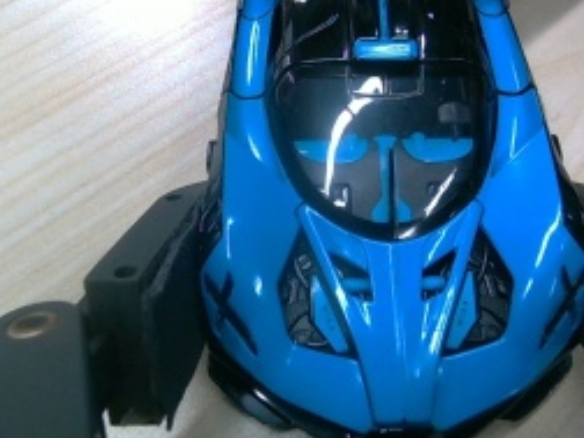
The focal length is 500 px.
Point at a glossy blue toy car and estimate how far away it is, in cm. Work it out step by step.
Location: (397, 274)
Endpoints: (212, 180), (566, 180)
Size in the image = 566 - 212 = 354 px
Actual size ~ 5.5 cm
Depth = focal length * actual size / size in the image = 500 * 5.5 / 354 = 7.8 cm
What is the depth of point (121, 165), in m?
0.120
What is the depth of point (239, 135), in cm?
8.3
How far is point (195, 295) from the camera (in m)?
0.078
